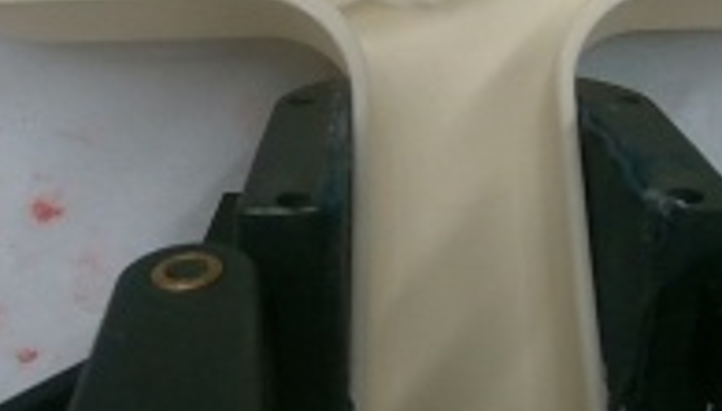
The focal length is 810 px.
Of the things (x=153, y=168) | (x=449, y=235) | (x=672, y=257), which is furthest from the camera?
(x=153, y=168)

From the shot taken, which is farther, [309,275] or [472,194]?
[472,194]

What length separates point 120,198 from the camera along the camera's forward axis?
12.1 cm

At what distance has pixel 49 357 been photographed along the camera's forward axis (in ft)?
0.386

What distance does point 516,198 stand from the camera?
100 mm

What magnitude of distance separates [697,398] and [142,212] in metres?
0.080

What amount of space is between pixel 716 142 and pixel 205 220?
7.5 centimetres

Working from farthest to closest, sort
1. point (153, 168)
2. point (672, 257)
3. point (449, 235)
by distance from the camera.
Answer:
point (153, 168) → point (449, 235) → point (672, 257)

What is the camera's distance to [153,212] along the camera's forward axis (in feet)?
0.394

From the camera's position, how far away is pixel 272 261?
0.075 meters

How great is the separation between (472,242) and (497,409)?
20 mm

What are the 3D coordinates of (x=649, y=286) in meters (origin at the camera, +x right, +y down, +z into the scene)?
(0.027, 0.008, 0.074)

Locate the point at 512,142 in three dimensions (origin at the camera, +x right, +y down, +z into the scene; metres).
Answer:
(0.020, -0.008, 0.102)

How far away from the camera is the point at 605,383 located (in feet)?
0.282

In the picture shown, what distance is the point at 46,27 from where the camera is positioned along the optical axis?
0.102 metres

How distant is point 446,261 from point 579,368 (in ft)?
0.069

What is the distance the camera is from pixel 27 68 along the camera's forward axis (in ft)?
0.414

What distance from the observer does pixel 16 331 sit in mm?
119

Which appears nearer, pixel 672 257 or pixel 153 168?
pixel 672 257

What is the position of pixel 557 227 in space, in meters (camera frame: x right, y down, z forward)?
(0.024, 0.003, 0.096)

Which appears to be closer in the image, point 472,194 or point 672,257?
point 672,257

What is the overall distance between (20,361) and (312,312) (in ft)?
0.203
